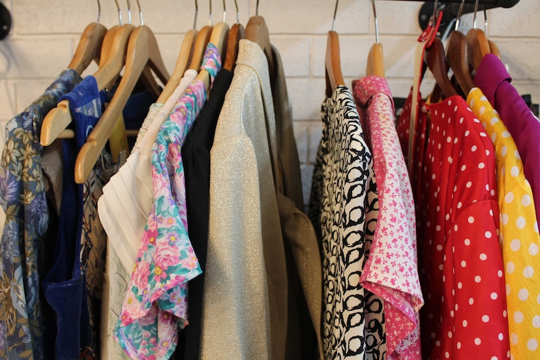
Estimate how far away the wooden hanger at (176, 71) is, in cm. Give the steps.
Endpoints: (195, 29), (162, 104)
Real span ≈ 12.8 cm
Span in pixels = √((195 - 162)² + (104 - 29)²) = 82 px
Focal length ≈ 390 px
Distance = focal length · real span / span in pixels = 390 · 12.8 / 82 = 60.9 cm
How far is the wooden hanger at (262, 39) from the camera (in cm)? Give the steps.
Endpoints: (258, 15), (271, 81)
Real span ≈ 10.8 cm
Span in pixels = √((271 - 258)² + (81 - 15)²) = 67 px
Distance = focal length · real span / span in pixels = 390 · 10.8 / 67 = 62.9 cm
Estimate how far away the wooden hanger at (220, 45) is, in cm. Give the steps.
Endpoints: (226, 22), (204, 87)
Real span ≈ 10.9 cm
Span in pixels = √((226 - 204)² + (87 - 22)²) = 69 px
Distance = focal length · real span / span in pixels = 390 · 10.9 / 69 = 61.6 cm
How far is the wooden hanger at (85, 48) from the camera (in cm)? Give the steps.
Endpoints: (100, 23), (79, 74)
Real span ≈ 9.2 cm
Span in pixels = √((100 - 79)² + (74 - 23)²) = 55 px
Distance = focal length · real span / span in pixels = 390 · 9.2 / 55 = 65.2 cm
